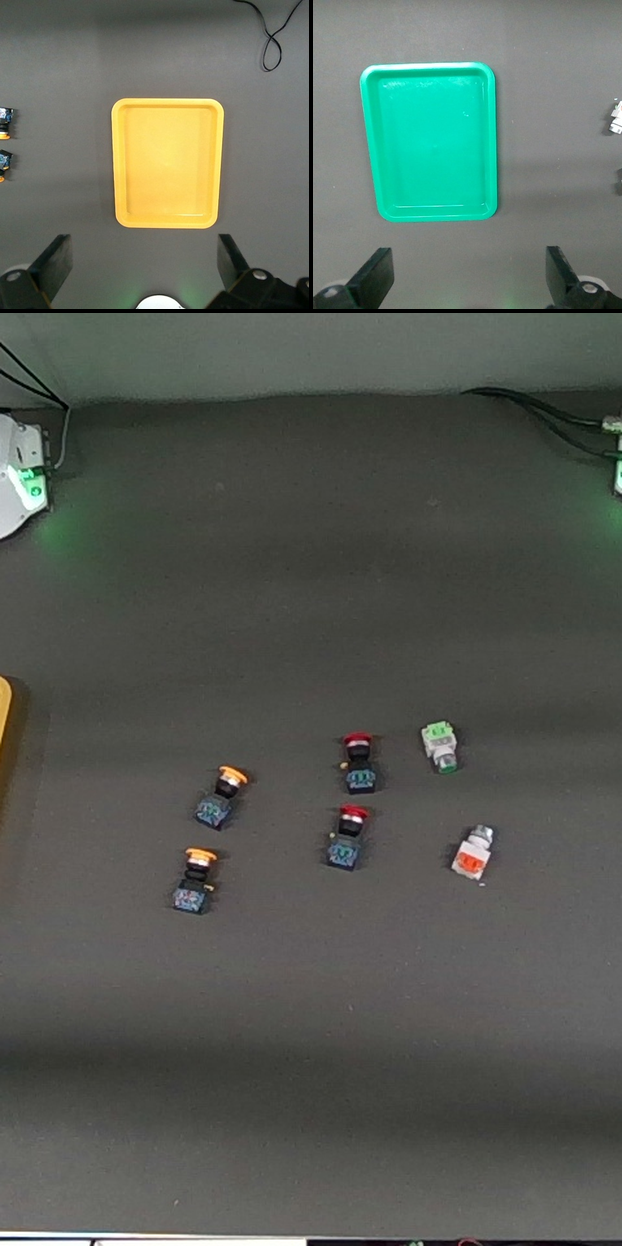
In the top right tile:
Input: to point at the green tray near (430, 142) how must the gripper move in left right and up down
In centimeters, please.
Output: left by 11.1 centimeters, up by 7.6 centimeters
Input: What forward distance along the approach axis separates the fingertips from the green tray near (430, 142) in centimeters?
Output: ~41.0 centimeters
